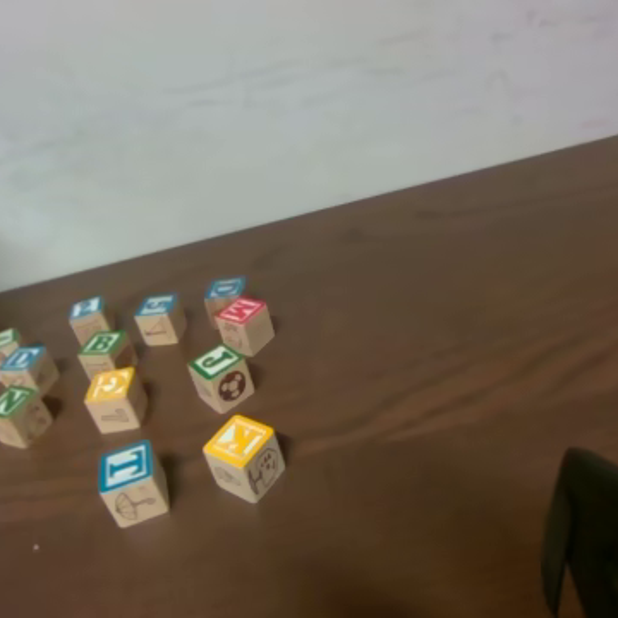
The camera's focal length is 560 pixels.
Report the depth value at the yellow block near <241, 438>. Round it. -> approximately 30 centimetres
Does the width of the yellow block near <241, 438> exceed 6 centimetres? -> no
